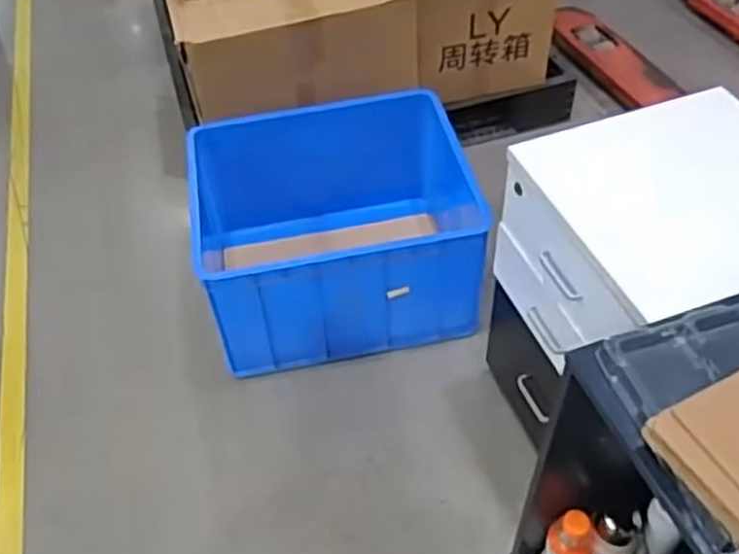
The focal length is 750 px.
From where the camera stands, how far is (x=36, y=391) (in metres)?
1.631

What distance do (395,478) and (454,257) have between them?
0.450 metres

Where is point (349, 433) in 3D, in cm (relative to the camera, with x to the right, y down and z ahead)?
(-4.2, 31.6, 153.4)

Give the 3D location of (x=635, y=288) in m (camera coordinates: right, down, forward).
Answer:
(0.453, 0.017, 1.303)

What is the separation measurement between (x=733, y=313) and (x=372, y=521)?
0.750 meters

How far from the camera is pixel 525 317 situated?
1292 millimetres

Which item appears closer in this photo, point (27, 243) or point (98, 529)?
point (98, 529)

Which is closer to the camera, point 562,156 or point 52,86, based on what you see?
point 562,156

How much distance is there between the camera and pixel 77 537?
55.33 inches

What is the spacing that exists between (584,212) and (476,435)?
1.685 ft

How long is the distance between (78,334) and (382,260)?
0.749 metres

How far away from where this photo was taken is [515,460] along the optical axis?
152.4 cm

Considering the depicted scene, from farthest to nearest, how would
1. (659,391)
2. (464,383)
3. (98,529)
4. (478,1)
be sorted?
(478,1) → (464,383) → (98,529) → (659,391)

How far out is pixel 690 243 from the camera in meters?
1.253

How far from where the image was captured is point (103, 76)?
227.4 centimetres

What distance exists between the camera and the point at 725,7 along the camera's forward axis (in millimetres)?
2392

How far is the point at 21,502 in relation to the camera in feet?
4.812

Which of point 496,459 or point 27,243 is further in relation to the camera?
point 27,243

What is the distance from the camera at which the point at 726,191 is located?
122.4 cm

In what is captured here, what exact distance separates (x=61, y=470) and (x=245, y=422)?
1.227ft

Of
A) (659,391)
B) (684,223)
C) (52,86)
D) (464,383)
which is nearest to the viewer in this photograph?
(659,391)

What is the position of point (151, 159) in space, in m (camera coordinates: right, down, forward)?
(-0.632, -0.339, 2.116)

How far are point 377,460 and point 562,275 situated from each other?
57.2 cm
